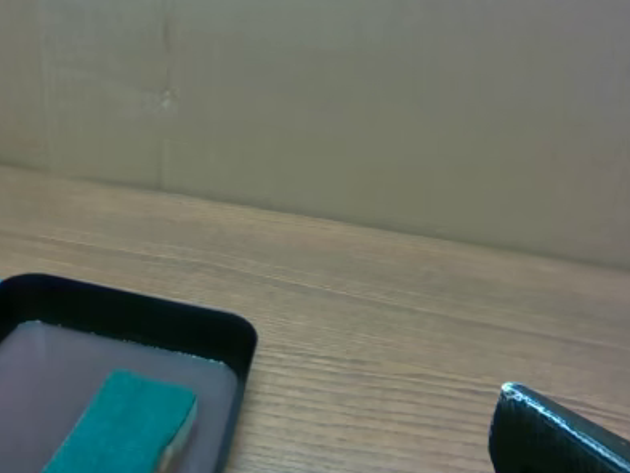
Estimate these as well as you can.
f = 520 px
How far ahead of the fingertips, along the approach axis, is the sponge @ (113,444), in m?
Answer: 0.124
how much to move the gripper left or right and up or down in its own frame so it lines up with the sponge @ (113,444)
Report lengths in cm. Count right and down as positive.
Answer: [-6.6, 14.7]
